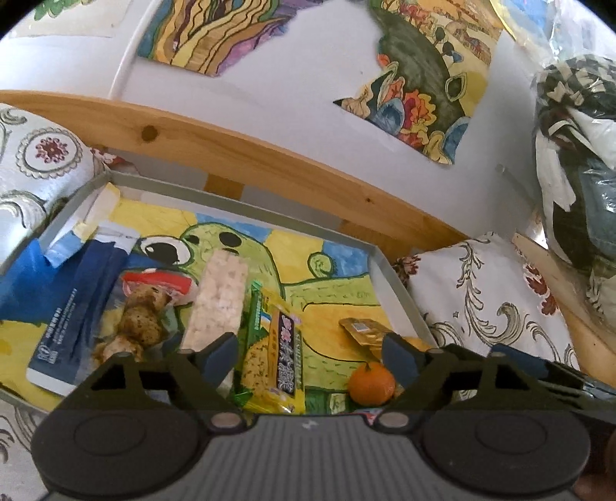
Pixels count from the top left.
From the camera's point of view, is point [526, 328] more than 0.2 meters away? Yes
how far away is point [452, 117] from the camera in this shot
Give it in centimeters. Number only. 40
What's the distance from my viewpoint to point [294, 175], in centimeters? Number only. 33
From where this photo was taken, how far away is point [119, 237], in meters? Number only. 0.22
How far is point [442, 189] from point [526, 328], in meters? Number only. 0.30
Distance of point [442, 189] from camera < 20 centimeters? No
